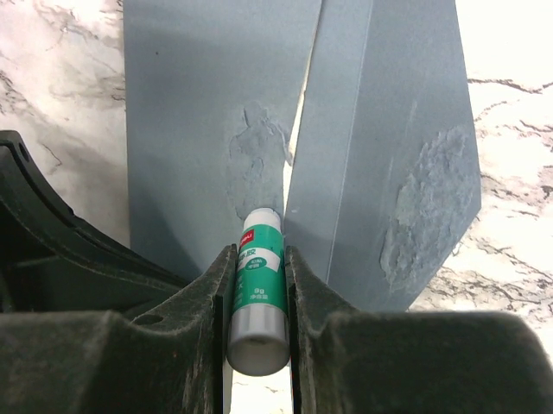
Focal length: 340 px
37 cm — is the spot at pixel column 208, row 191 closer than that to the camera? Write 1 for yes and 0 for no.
1
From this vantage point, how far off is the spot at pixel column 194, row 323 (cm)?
7.1
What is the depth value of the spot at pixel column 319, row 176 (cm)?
15.8
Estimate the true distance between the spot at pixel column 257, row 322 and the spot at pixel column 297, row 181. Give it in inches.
3.1
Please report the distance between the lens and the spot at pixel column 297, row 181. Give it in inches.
6.3
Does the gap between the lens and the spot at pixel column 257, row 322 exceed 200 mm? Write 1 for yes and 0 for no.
0
